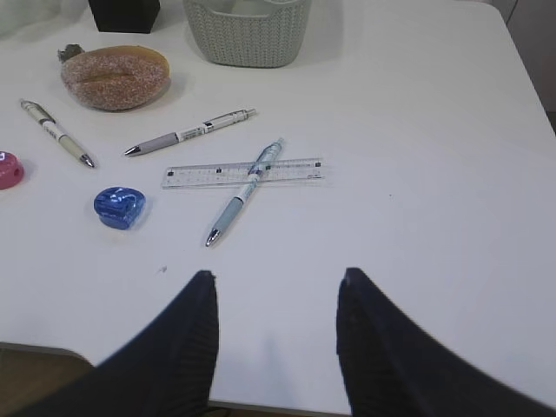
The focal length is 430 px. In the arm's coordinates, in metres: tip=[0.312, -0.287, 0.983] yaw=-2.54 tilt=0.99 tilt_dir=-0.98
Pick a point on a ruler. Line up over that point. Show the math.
Ruler: pixel (288, 169)
Going straight down, the gripper lands at: (268, 391)
Error right in the image ≈ 0.022 m
Error up in the image ≈ 0.203 m
Image right, in the arm's axes = (cos(yaw), sin(yaw)) = (cos(-2.54), sin(-2.54)) = (-0.824, -0.566)
Image up, in the arm's axes = (-sin(yaw), cos(yaw)) = (0.566, -0.824)
Move = error right × image right + error up × image up = 0.022 × (-0.824, -0.566) + 0.203 × (0.566, -0.824) = (0.097, -0.180) m
Goal = tip + move = (0.312, -0.287) + (0.097, -0.180) = (0.409, -0.467) m
Length of the move = √(0.097² + (-0.180)²) = 0.204 m
Lined up before the move (within 0.02 m)? 0.204 ≥ 0.02, so no
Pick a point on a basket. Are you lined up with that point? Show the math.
Basket: pixel (257, 34)
Going straight down, the gripper lands at: (268, 391)
Error right in the image ≈ -0.010 m
Error up in the image ≈ 0.377 m
Image right, in the arm's axes = (cos(yaw), sin(yaw)) = (cos(-2.54), sin(-2.54)) = (-0.824, -0.566)
Image up, in the arm's axes = (-sin(yaw), cos(yaw)) = (0.566, -0.824)
Move = error right × image right + error up × image up = -0.010 × (-0.824, -0.566) + 0.377 × (0.566, -0.824) = (0.222, -0.305) m
Goal = tip + move = (0.312, -0.287) + (0.222, -0.305) = (0.534, -0.592) m
Length of the move = √(0.222² + (-0.305)²) = 0.377 m
Lined up (within 0.02 m)? 0.377 ≥ 0.02, so no
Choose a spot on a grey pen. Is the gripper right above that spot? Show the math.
Grey pen: pixel (228, 119)
Going straight down, the gripper lands at: (268, 391)
Error right in the image ≈ -0.041 m
Error up in the image ≈ 0.277 m
Image right, in the arm's axes = (cos(yaw), sin(yaw)) = (cos(-2.54), sin(-2.54)) = (-0.824, -0.566)
Image up, in the arm's axes = (-sin(yaw), cos(yaw)) = (0.566, -0.824)
Move = error right × image right + error up × image up = -0.041 × (-0.824, -0.566) + 0.277 × (0.566, -0.824) = (0.191, -0.205) m
Goal = tip + move = (0.312, -0.287) + (0.191, -0.205) = (0.503, -0.492) m
Length of the move = √(0.191² + (-0.205)²) = 0.280 m
Lined up (within 0.02 m)? 0.280 ≥ 0.02, so no
